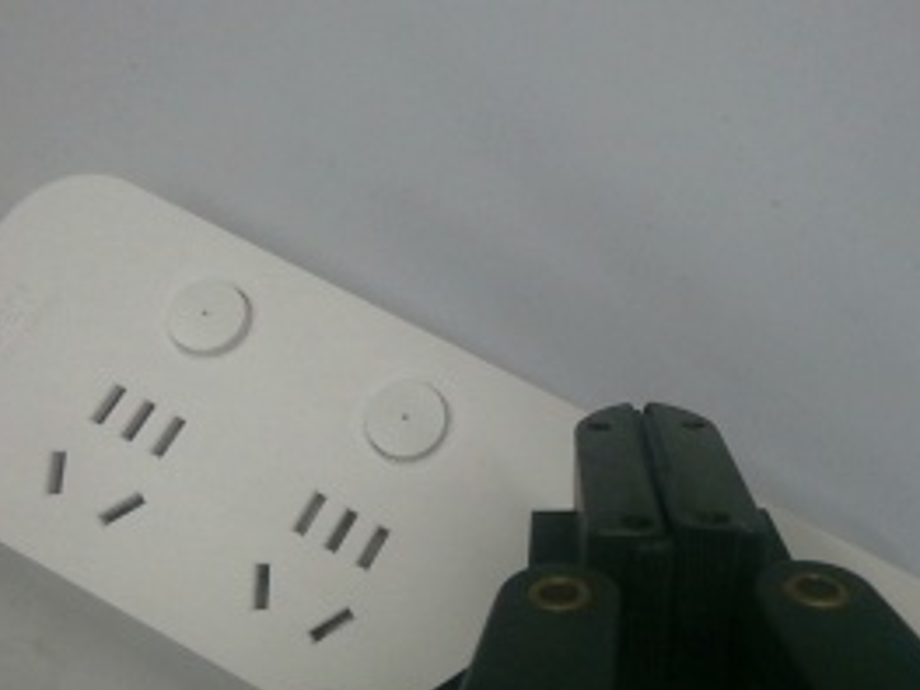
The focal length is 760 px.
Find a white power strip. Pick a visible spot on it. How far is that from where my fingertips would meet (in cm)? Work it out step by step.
Where the fingertips would meet: pixel (614, 478), depth ≈ 11.2 cm
White power strip: pixel (243, 453), depth ≈ 13.2 cm
Ahead = object depth - fingertip depth = 13.2 - 11.2 = 2.0 cm
Right of the fingertips ≈ -6.3 cm
Down from the fingertips ≈ -0.3 cm
Straight-line distance = sqrt(ahead^2 + right^2 + down^2) = sqrt(2.0^2 + (-6.3)^2 + (-0.3)^2) = 6.6 cm
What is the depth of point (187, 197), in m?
0.179
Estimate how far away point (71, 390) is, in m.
0.134
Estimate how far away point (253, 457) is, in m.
0.132
